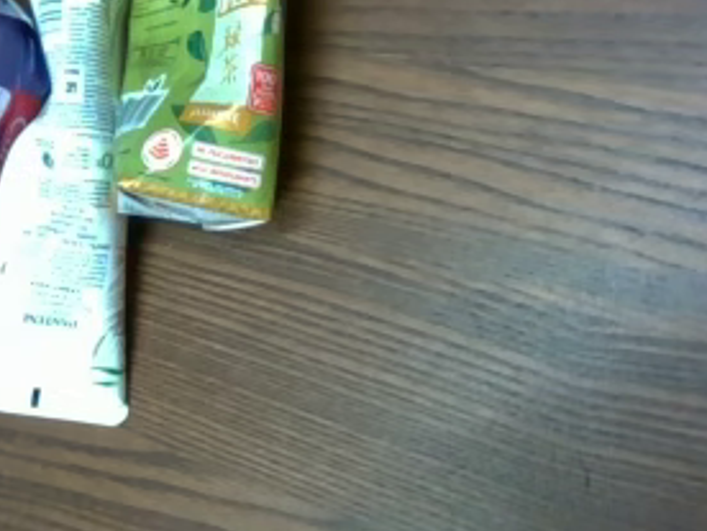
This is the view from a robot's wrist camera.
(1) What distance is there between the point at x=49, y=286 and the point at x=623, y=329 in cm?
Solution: 20.1 centimetres
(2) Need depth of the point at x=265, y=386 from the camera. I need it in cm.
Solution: 31.4 centimetres
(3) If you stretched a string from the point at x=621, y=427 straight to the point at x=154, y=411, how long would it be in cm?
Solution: 17.1 centimetres
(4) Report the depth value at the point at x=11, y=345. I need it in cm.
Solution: 30.6 centimetres
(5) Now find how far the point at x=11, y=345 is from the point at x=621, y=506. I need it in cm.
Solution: 22.2 centimetres
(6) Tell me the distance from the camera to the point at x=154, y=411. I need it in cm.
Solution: 32.8 centimetres
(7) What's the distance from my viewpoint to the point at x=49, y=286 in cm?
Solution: 30.5 centimetres
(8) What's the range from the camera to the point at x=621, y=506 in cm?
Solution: 27.5 centimetres
